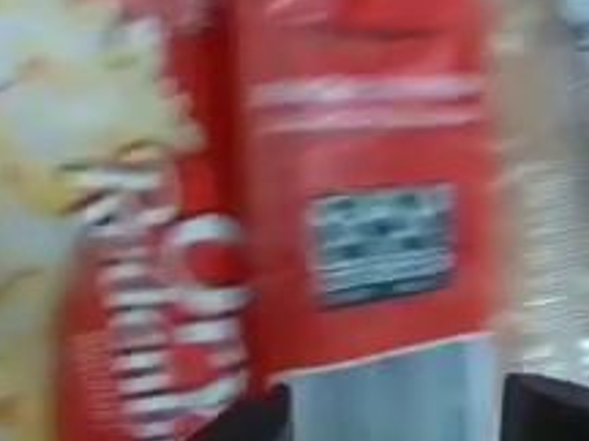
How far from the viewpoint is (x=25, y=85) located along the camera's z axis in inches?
4.76

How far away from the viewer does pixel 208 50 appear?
13.8cm

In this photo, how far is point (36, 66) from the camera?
0.122 metres

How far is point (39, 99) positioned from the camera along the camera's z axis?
12.2 centimetres

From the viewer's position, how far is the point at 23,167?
11.9 centimetres
